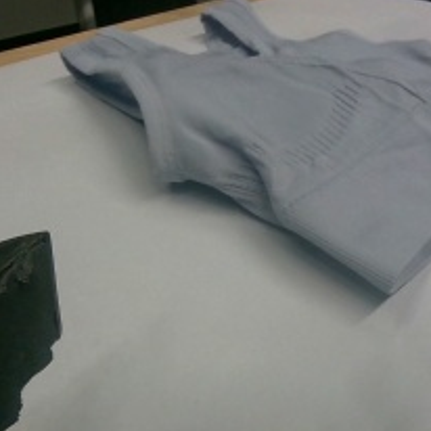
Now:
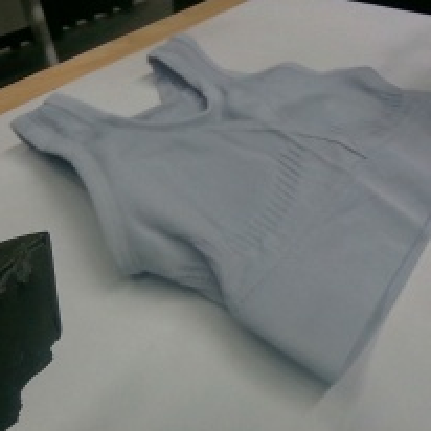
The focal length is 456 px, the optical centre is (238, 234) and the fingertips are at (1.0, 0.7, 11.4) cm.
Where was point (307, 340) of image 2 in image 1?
[362, 247]
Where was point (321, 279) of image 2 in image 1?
[375, 200]
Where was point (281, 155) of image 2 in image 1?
[337, 90]
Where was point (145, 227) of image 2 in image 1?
[193, 131]
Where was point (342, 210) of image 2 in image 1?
[398, 145]
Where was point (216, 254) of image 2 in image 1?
[266, 158]
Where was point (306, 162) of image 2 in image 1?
[363, 98]
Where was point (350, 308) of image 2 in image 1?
[406, 230]
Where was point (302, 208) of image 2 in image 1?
[357, 137]
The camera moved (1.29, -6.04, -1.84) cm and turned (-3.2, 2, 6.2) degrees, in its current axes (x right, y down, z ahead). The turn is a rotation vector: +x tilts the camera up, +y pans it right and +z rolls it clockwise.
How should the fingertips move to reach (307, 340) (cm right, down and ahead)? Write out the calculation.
Match in image 1: (362, 247)
Lens distortion: small
With the camera's turn undone = (362, 247) rotated by (3.2, -2, -6.2) degrees = (344, 209)
Disparity in y = 209 - 340 = -131 px
Pixels from centre = 209 - 234 = -25 px
Depth = (focal length * move down - pixels from centre * move ahead) / disparity = (456 * (-6.04) - (-25) * (-1.84)) / (-131) = (-2754.24 - 46) / (-131) = -2800.24 / (-131) = 21.4 cm
Right of the camera = (x - centre x) * depth / focal length = (307 - 238) * 21.4 / 456 = 3.2 cm
Down from the camera = (y - centre y) * depth / focal length = (340 - 234) * 21.4 / 456 = 5.0 cm
From the fingertips = (right, down, depth) - fingertips = (3.2, 5.0, 21.4) - (1.0, 0.7, 11.4) = (2.2, 4.3, 10.0) cm
Between the fingers? no
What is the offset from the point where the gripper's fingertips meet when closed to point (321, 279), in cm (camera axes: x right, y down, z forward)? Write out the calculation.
Match in image 1: (375, 200)
Lens distortion: small
With the camera's turn undone = (375, 200) rotated by (3.2, -2, -6.2) degrees = (353, 161)
Disparity in y = 161 - 279 = -118 px
Pixels from centre = 161 - 234 = -73 px
Depth = (focal length * move down - pixels from centre * move ahead) / disparity = (456 * (-6.04) - (-73) * (-1.84)) / (-118) = (-2754.24 - 134.32) / (-118) = -2888.56 / (-118) = 24.5 cm
Right of the camera = (x - centre x) * depth / focal length = (321 - 238) * 24.5 / 456 = 4.5 cm
Down from the camera = (y - centre y) * depth / focal length = (279 - 234) * 24.5 / 456 = 2.4 cm
From the fingertips = (right, down, depth) - fingertips = (4.5, 2.4, 24.5) - (1.0, 0.7, 11.4) = (3.5, 1.7, 13.1) cm
Between the fingers? no
